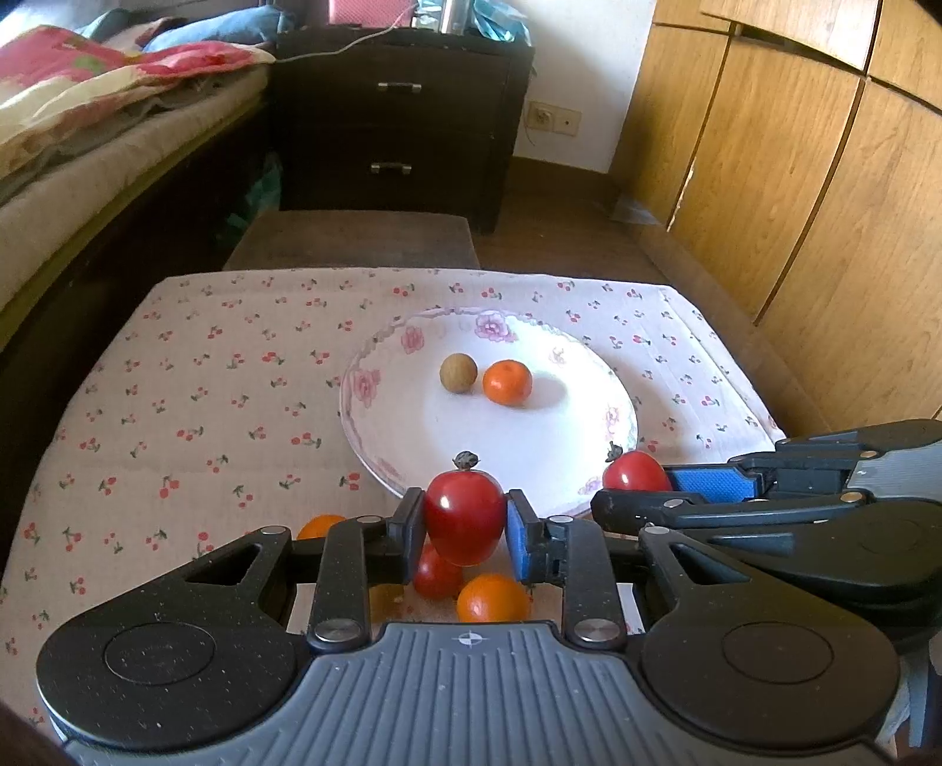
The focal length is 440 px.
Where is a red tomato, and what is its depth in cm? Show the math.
Position in the image: (465, 504)
Endpoints: (435, 477), (493, 549)
Span in the image = √((493 - 435)² + (549 - 477)²) = 92 px
Real span ≈ 3.1 cm
Distance = focal length · real span / span in the image = 440 · 3.1 / 92 = 14.8 cm
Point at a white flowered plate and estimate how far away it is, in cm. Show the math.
Position in the image: (544, 448)
Endpoints: (341, 387), (637, 430)
Span in the image = √((637 - 341)² + (430 - 387)²) = 299 px
Real span ≈ 18.2 cm
Distance = focal length · real span / span in the image = 440 · 18.2 / 299 = 26.8 cm
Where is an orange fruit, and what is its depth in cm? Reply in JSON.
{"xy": [492, 597], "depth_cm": 18.4}
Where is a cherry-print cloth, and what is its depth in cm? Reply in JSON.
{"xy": [204, 432], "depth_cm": 24.7}
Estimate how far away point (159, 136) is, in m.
0.342
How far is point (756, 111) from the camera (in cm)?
65.1
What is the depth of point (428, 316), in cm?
31.7
